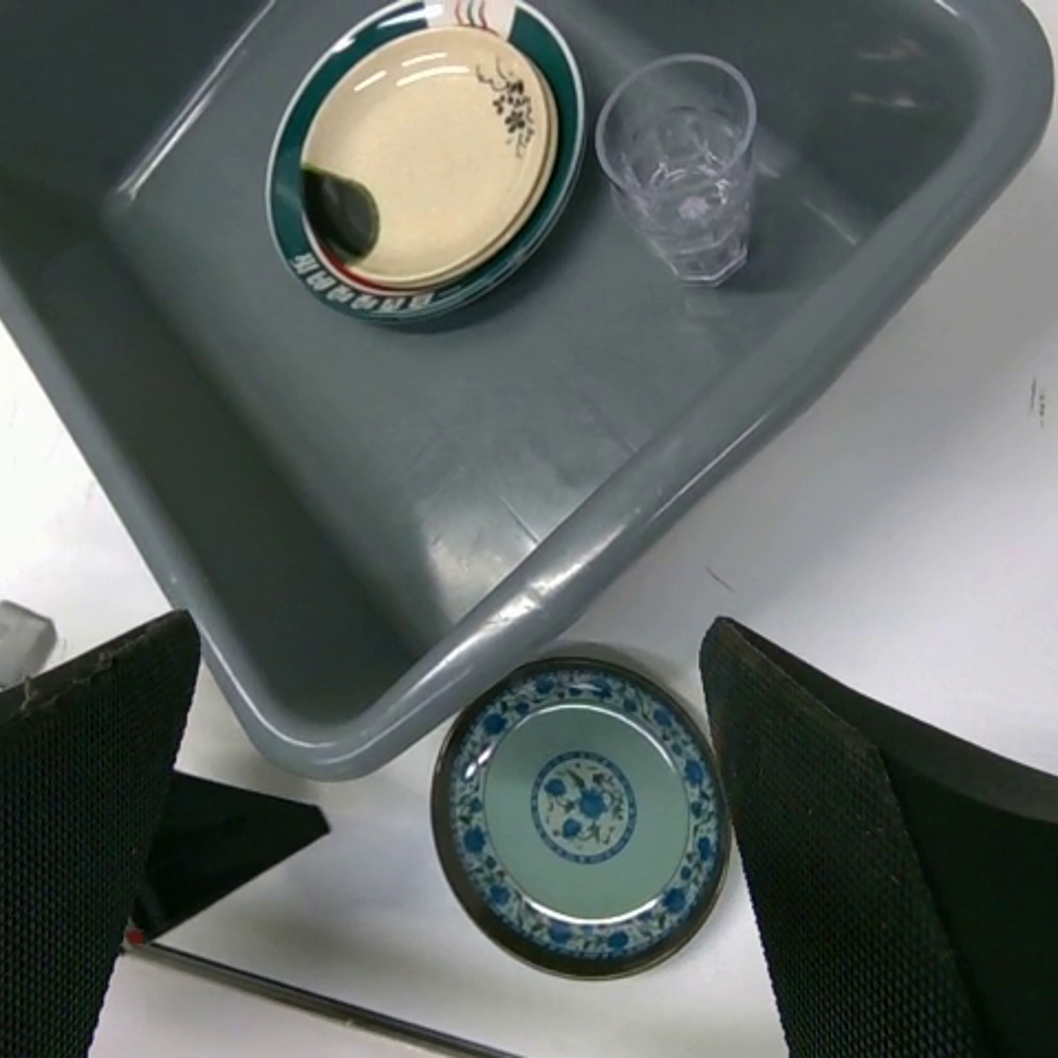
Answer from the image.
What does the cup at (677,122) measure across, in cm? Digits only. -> 6.2
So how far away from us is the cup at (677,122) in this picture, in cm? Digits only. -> 37.3
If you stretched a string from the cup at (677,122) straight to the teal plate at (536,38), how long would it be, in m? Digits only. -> 0.151
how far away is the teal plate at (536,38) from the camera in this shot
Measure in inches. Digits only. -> 18.8
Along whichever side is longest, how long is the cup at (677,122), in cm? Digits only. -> 9.1
